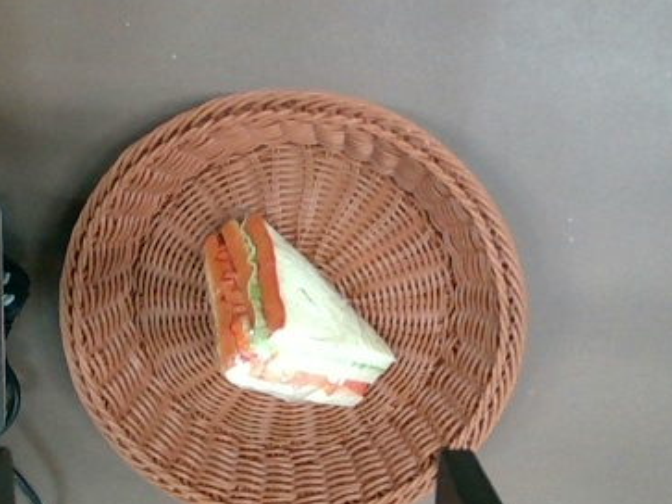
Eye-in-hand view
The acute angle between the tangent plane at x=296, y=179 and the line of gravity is 85°.
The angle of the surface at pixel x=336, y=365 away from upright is 40°.
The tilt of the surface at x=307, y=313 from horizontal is 80°.
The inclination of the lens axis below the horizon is 75°.
